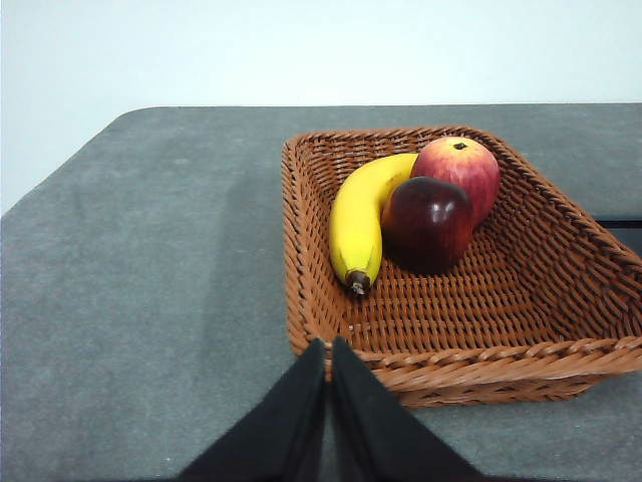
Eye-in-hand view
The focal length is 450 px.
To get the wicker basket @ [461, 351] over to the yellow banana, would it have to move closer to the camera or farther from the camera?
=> farther
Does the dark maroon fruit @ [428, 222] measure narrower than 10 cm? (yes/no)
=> yes
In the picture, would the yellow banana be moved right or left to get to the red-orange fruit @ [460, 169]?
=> right
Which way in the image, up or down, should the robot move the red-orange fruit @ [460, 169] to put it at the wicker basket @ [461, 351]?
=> down
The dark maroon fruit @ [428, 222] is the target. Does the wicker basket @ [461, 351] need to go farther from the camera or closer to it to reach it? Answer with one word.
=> farther
